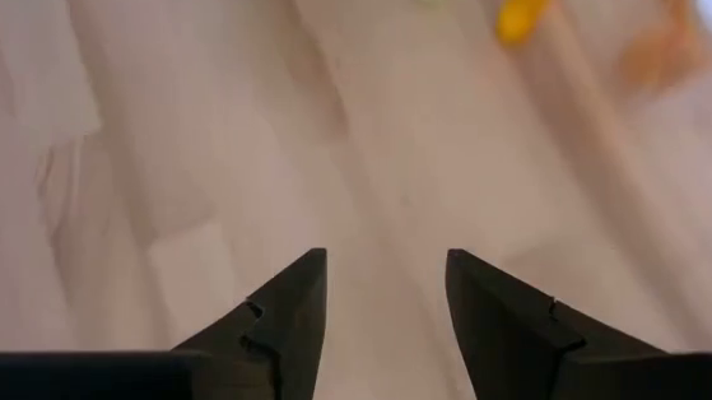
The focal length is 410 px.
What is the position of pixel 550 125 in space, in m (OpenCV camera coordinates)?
(0.121, -0.046, 0.254)

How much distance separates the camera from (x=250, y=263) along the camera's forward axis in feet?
0.773

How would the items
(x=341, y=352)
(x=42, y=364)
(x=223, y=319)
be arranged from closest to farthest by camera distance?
(x=42, y=364)
(x=223, y=319)
(x=341, y=352)

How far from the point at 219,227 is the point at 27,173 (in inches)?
4.83

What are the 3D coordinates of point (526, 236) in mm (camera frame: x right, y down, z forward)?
(100, 21, 241)

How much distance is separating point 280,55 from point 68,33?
0.463ft

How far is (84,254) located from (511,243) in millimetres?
247

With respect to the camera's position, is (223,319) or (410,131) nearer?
(223,319)

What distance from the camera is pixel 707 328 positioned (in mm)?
231

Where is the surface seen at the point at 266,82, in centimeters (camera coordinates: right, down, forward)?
(-5.6, -7.4, 25.7)

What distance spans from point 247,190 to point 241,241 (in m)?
0.030

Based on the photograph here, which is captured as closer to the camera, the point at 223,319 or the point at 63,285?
the point at 223,319

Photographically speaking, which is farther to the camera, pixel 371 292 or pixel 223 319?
pixel 371 292

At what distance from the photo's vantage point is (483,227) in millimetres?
242

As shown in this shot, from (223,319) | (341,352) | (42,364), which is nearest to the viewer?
(42,364)

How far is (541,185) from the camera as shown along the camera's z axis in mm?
248

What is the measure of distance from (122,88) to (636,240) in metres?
0.327

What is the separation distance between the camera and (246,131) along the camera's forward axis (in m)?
0.250

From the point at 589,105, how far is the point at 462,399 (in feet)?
0.634

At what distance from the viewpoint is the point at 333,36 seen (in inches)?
10.41

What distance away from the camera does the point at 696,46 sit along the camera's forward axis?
0.659 ft

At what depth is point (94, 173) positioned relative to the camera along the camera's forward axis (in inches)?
9.60

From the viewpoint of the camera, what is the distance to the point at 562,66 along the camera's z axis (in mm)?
262
